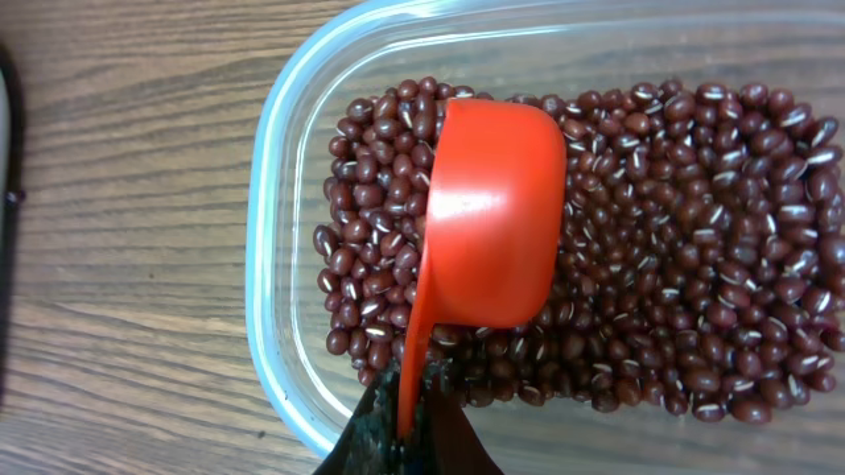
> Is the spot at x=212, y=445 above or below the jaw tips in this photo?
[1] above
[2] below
2
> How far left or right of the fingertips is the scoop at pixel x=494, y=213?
1.6 centimetres to the right
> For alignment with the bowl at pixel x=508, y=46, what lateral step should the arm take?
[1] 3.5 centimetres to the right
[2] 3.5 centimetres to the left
1
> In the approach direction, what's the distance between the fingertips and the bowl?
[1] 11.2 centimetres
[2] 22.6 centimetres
1
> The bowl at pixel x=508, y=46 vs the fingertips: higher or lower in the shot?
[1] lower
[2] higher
2
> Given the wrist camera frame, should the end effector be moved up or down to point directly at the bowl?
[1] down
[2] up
2
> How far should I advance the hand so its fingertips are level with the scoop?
1.4 centimetres
